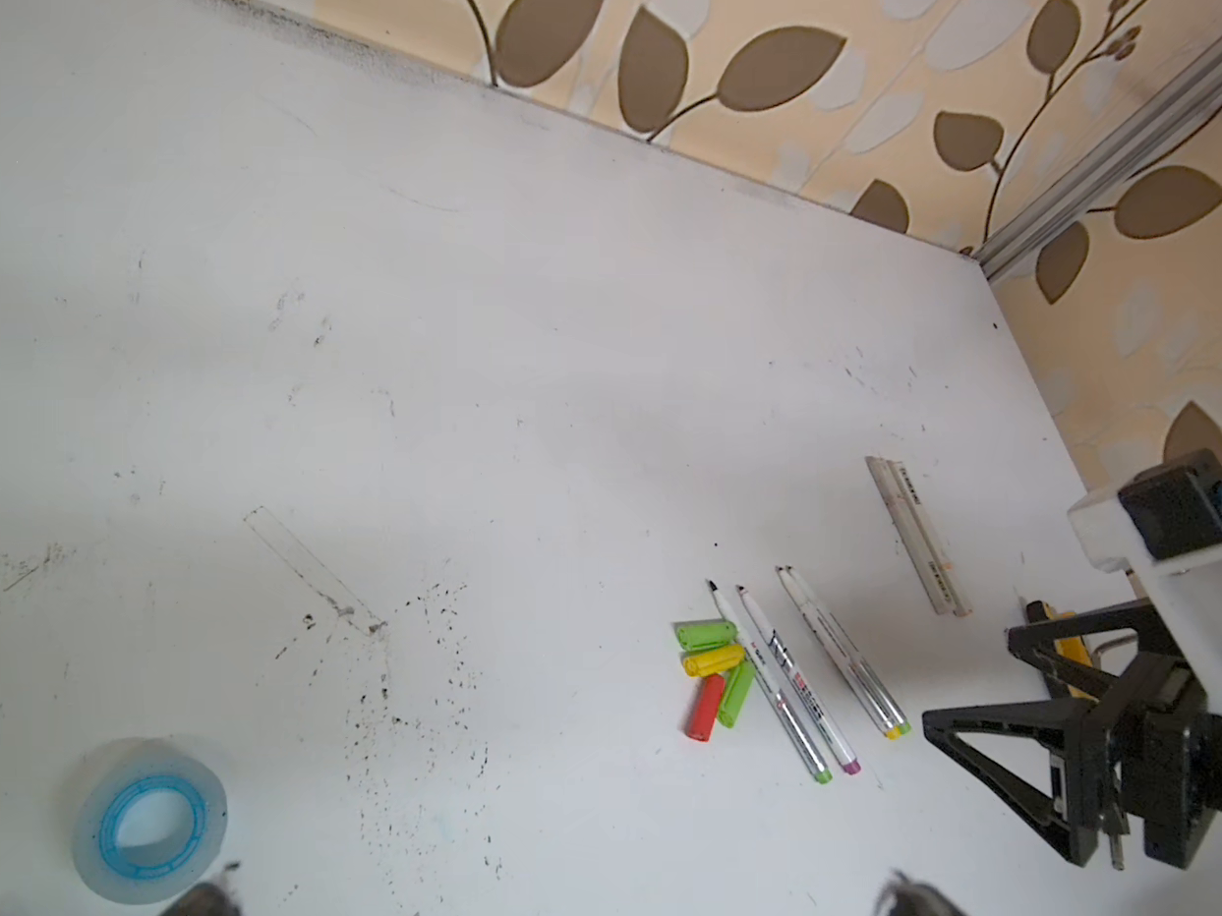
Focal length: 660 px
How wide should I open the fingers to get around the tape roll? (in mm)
51 mm

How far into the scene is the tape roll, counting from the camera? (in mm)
248 mm

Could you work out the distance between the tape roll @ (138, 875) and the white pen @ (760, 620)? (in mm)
357 mm

